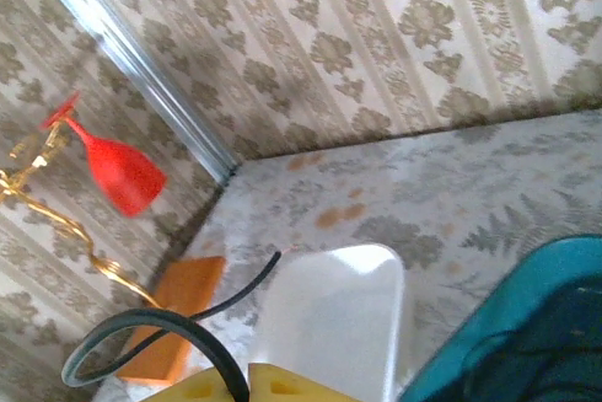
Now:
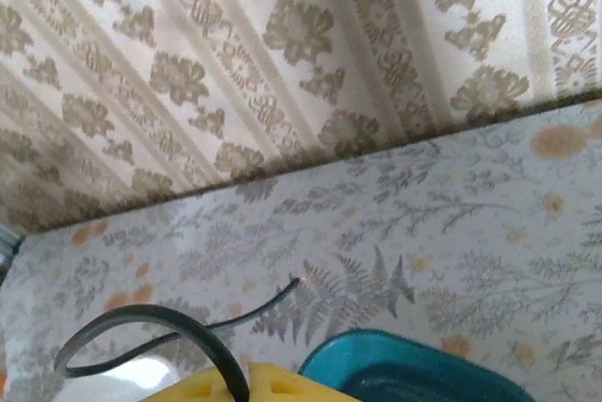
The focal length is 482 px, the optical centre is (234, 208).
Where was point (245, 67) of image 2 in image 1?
[496, 12]
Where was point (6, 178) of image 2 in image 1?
[243, 107]
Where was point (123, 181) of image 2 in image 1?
[345, 118]
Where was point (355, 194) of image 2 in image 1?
[587, 142]
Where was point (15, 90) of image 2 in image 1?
[277, 26]
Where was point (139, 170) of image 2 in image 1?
[363, 108]
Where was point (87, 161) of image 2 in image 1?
[318, 96]
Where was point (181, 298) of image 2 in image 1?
[392, 215]
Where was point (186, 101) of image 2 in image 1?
[427, 44]
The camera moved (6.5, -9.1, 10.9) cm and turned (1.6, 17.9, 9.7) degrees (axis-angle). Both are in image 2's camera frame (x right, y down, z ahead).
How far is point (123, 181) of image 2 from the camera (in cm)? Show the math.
Same point in image 1: (345, 118)
Lens distortion: small
Corrected for the turn = (345, 118) rotated by (-1.6, -17.9, -9.7) degrees = (178, 129)
Disparity in x = 178 - 123 = 55 px
Pixels from centre = 178 - 234 = -56 px
Depth = (focal length * move right - pixels from centre * move ahead) / disparity = (482 * 6.5 - (-56) * 10.9) / 55 = (3133 - (-610.4)) / 55 = 3743.4 / 55 = 68.1 cm
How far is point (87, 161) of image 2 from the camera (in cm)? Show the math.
Same point in image 1: (318, 96)
Lens distortion: small
Corrected for the turn = (318, 96) rotated by (-1.6, -17.9, -9.7) degrees = (148, 110)
Disparity in x = 148 - 87 = 61 px
Pixels from centre = 148 - 234 = -86 px
Depth = (focal length * move right - pixels from centre * move ahead) / disparity = (482 * 6.5 - (-86) * 10.9) / 61 = (3133 - (-937.4)) / 61 = 4070.4 / 61 = 66.7 cm
